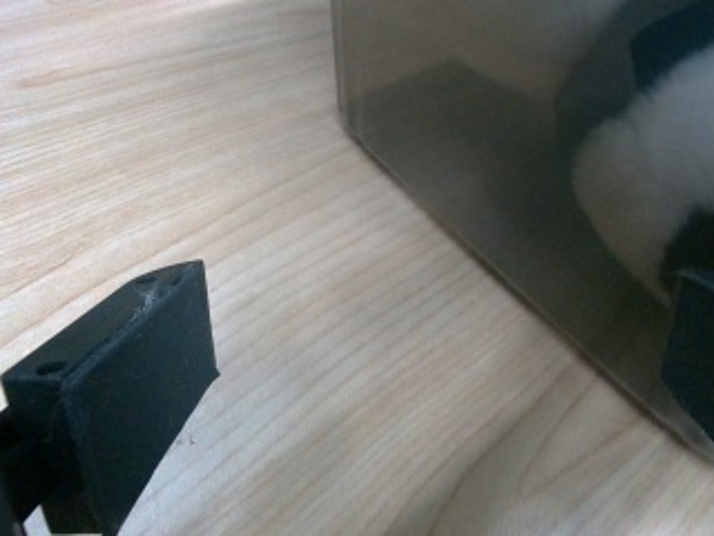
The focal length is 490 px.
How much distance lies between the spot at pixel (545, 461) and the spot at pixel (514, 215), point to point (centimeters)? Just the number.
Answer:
6.9
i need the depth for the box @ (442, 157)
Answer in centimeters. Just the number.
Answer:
15.2
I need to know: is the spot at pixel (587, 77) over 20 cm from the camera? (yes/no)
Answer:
no
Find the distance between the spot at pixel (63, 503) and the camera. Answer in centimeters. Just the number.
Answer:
6.3
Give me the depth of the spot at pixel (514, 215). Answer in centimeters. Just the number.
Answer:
13.9
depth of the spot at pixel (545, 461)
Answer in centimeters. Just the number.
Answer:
12.8
